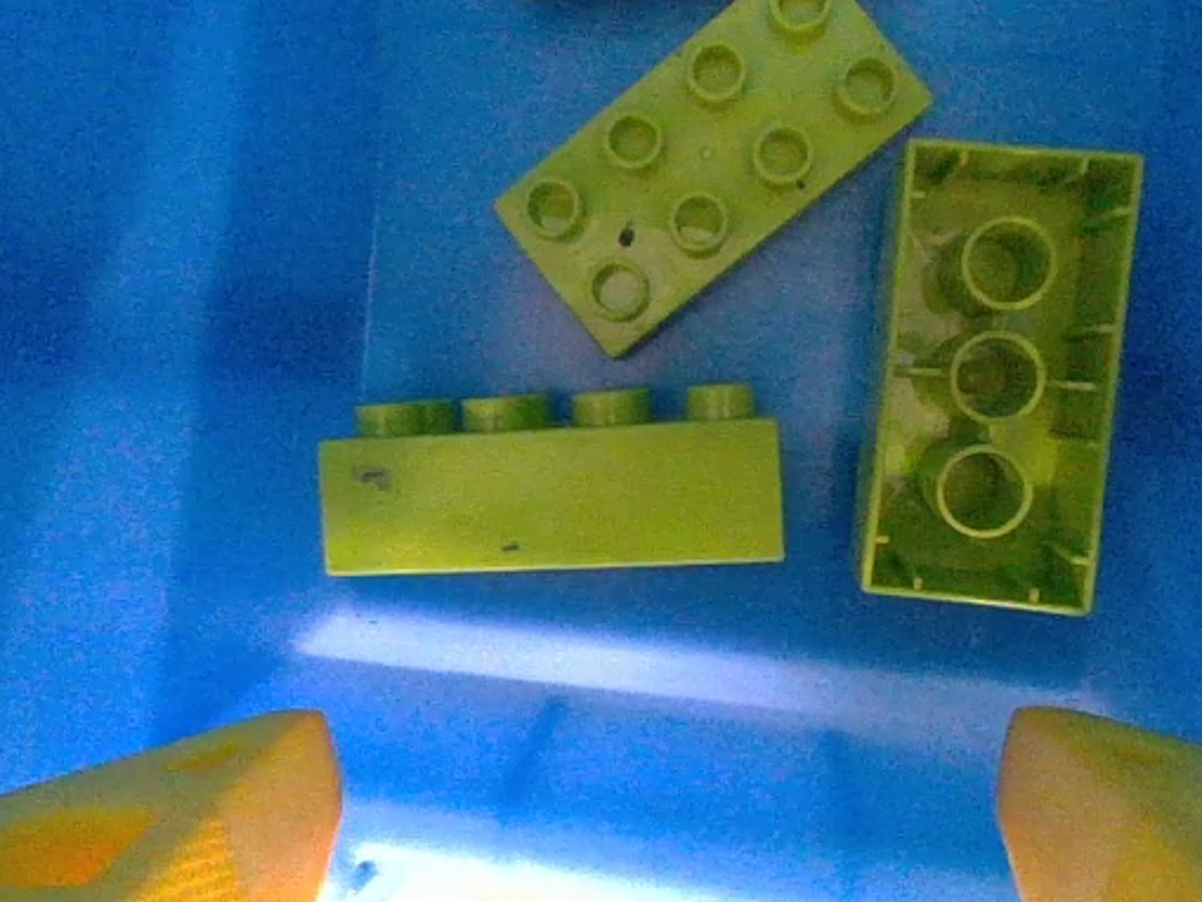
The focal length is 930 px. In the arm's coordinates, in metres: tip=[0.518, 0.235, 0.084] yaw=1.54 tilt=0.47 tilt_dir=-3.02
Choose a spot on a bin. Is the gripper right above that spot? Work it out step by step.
Bin: pixel (133, 194)
Going straight down, the gripper lands at: (694, 624)
Gap right in the image ≈ -0.062 m
Gap up in the image ≈ 0.061 m
Image right, in the arm's axes = (cos(yaw), sin(yaw)) = (cos(1.54), sin(1.54)) = (0.031, 1.000)
Image up, in the arm's axes = (-sin(yaw), cos(yaw)) = (-1.000, 0.031)
Move = gap right · image right + gap up · image up = -0.062 · (0.031, 1.000) + 0.061 · (-1.000, 0.031) = (-0.063, -0.060) m
Goal = tip + move = (0.518, 0.235) + (-0.063, -0.060) = (0.455, 0.175) m
Distance to move = √((-0.063)² + (-0.060)²) = 0.087 m
Lined up (within 0.02 m)? 0.087 ≥ 0.02, so no
